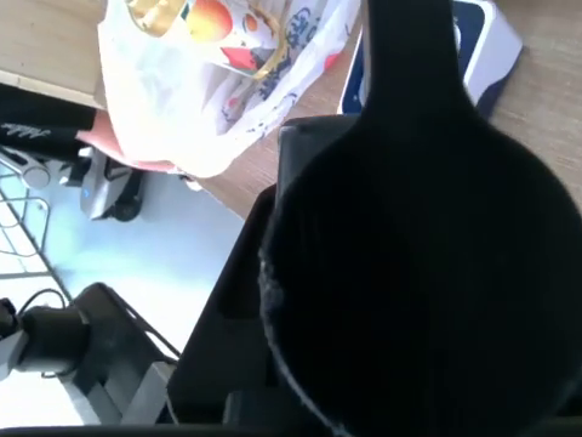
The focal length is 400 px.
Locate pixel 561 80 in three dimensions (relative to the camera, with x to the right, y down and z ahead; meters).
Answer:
(0.182, -0.093, 0.254)

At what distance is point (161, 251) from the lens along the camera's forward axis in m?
1.892

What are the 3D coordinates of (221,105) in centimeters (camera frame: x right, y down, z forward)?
(-8.0, -13.3, 46.5)

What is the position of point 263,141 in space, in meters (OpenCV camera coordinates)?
(-0.029, -0.086, 0.439)

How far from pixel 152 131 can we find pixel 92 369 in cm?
32.1

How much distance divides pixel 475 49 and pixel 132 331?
488 mm

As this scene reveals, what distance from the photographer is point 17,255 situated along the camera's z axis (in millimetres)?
2882

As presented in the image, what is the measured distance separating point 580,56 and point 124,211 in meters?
2.066

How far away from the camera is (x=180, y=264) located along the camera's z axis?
1788 mm

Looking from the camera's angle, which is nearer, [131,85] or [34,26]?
[131,85]

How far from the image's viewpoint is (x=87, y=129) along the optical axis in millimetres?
1217

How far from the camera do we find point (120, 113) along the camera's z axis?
39.2 cm

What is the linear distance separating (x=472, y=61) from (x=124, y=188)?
1988mm

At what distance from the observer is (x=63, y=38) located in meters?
0.672

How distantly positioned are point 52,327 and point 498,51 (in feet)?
1.852

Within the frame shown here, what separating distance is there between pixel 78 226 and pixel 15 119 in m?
1.583

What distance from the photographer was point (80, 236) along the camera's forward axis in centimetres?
249.3

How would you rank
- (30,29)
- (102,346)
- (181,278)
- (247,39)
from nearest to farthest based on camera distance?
(247,39)
(102,346)
(30,29)
(181,278)

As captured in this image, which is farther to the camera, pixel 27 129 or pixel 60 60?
pixel 27 129

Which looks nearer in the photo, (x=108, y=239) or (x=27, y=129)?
(x=27, y=129)

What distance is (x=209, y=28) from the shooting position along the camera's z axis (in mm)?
356

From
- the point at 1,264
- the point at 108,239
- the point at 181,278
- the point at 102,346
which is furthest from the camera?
the point at 1,264

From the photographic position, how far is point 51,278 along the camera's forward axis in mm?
2776
